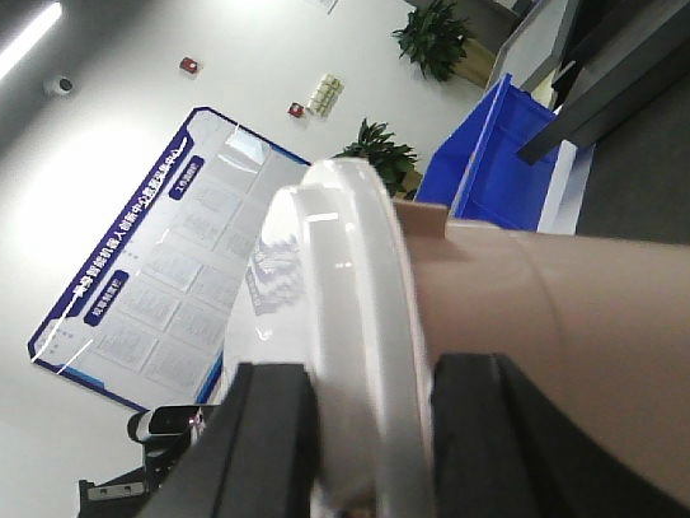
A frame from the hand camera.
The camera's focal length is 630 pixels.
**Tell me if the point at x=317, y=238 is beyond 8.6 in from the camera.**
no

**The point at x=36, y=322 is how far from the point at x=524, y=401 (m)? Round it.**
3.11 m

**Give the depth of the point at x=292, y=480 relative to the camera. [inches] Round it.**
3 in

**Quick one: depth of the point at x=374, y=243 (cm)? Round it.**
12 cm

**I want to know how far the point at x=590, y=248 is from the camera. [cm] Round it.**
16 cm

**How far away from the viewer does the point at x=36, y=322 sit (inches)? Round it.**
113 in

